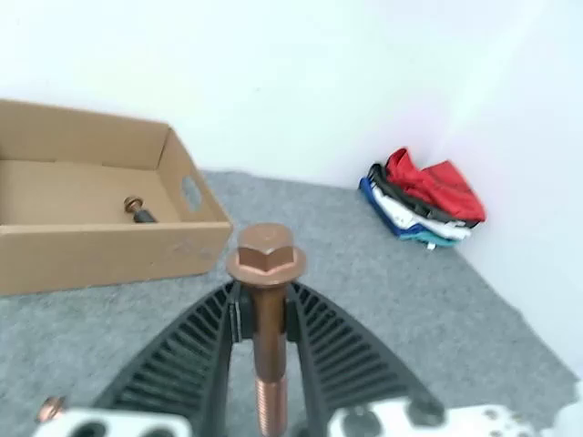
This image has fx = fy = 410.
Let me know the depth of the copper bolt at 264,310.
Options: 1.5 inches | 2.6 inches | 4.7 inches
4.7 inches
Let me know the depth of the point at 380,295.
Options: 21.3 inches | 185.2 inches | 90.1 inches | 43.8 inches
21.3 inches
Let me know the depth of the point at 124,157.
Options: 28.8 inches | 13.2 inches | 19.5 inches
19.5 inches
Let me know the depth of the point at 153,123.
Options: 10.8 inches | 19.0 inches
19.0 inches
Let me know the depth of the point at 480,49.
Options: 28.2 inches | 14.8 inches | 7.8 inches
28.2 inches
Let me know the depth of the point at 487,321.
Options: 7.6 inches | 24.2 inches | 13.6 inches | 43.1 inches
24.2 inches
